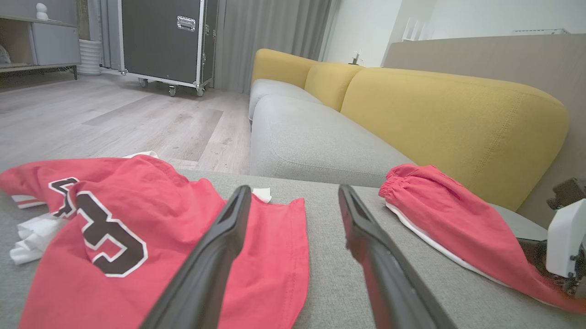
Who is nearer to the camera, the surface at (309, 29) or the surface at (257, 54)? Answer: surface at (257, 54)
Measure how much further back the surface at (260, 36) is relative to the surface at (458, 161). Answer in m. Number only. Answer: 2.35
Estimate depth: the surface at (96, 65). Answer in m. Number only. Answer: 2.29
